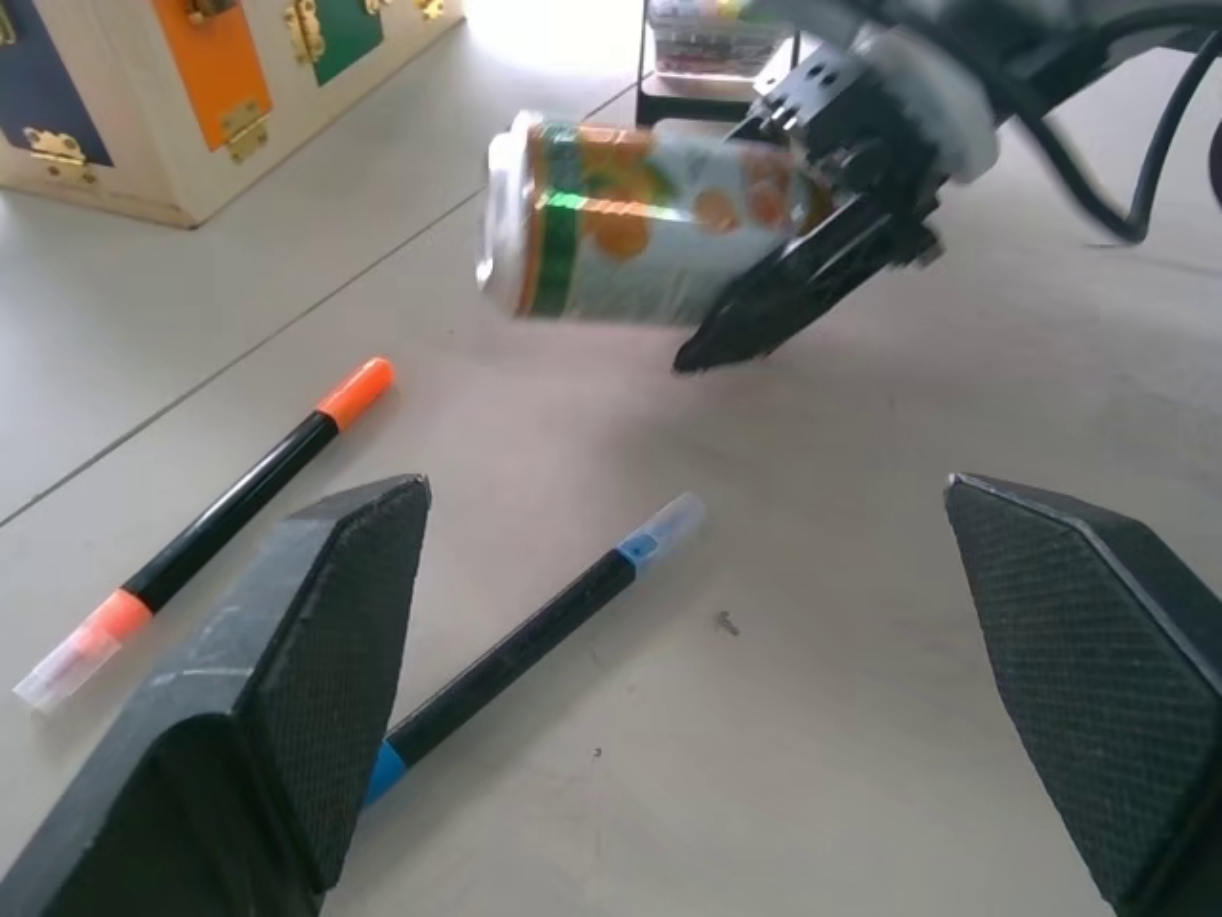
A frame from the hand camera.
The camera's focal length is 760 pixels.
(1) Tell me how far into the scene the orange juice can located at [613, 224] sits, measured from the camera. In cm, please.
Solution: It's about 21.9 cm away.
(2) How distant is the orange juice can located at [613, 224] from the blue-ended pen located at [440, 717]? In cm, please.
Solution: My estimate is 14.2 cm.
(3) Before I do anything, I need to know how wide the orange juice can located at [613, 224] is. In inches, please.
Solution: Somewhere near 2.2 in.
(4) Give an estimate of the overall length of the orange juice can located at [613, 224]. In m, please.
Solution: Roughly 0.091 m at its longest.
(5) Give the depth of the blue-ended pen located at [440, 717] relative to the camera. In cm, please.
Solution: Its depth is about 18.2 cm.
